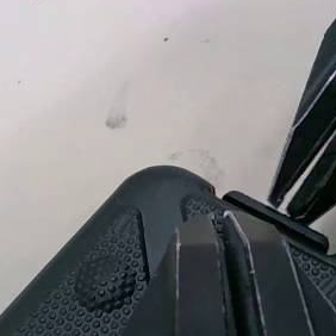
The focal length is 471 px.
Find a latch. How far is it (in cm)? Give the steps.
Location: (276, 211)
Edge pixels: (228, 192), (327, 248)
Size in the image = sqrt((327 - 228)^2 + (248 - 192)^2) = 114 px
Real size: about 2.9 cm
Distance = focal length * real size / size in the image = 471 * 2.9 / 114 = 12.0 cm
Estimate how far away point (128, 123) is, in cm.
20.2
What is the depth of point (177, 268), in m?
0.07
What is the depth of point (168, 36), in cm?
22.9
